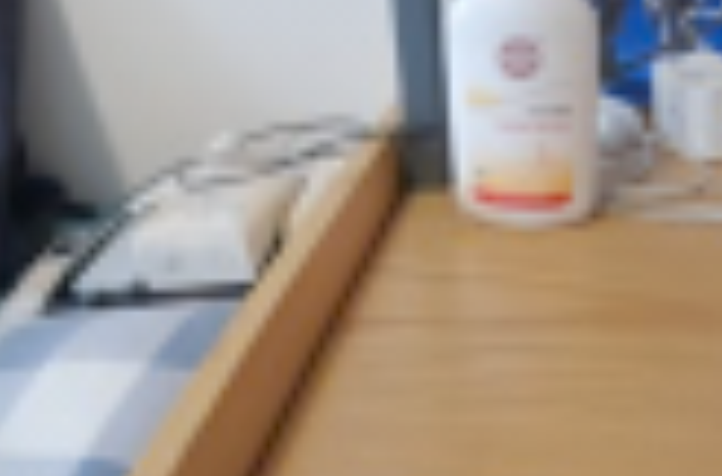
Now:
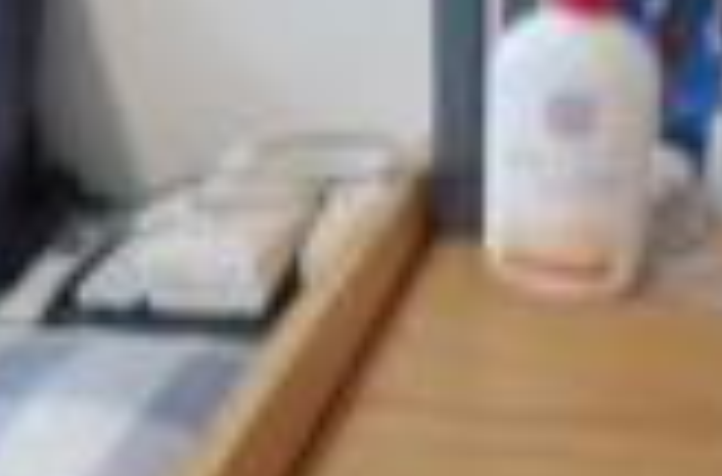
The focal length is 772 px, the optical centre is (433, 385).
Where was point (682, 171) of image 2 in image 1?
[632, 119]
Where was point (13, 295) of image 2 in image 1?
[11, 296]
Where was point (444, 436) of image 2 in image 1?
[432, 344]
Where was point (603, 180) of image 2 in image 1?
[554, 114]
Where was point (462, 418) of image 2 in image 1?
[446, 328]
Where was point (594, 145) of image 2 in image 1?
[543, 83]
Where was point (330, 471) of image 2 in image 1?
[331, 381]
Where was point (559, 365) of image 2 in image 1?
[530, 280]
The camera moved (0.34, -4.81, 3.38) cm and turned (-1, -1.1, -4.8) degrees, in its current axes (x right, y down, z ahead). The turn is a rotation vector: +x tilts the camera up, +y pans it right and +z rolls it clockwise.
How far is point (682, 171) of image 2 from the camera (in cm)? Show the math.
Match in image 1: (632, 119)
Lens distortion: too large to triangulate
Depth by eye ≈ 49.6 cm
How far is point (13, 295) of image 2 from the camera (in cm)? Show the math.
Match in image 1: (11, 296)
Lens distortion: too large to triangulate
Depth by eye ≈ 65.8 cm
